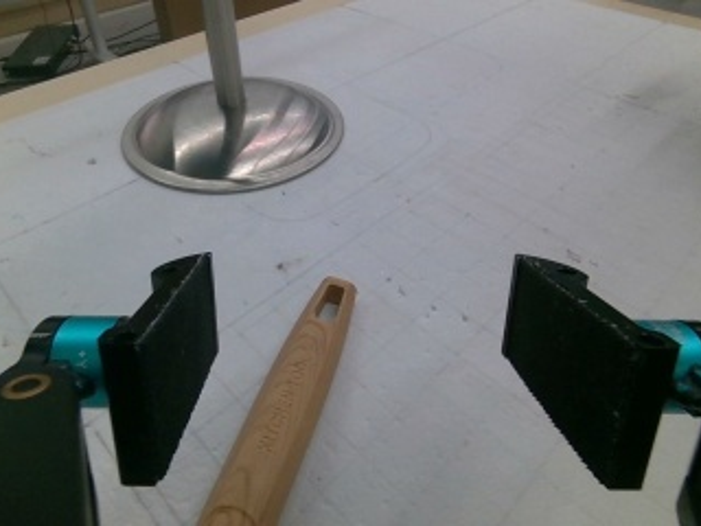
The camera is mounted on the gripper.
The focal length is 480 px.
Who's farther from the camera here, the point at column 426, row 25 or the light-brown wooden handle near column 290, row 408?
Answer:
The point at column 426, row 25 sits farther back.
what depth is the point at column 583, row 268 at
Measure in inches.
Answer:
Maybe 9.5 inches.
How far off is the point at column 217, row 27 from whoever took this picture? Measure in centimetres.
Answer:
About 27.2 centimetres.
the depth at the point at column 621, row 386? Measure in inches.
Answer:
Depth: 2.9 inches.
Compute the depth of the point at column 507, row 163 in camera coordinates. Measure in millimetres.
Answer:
The camera is 305 millimetres from the point at column 507, row 163.
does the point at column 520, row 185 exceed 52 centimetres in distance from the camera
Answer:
nope
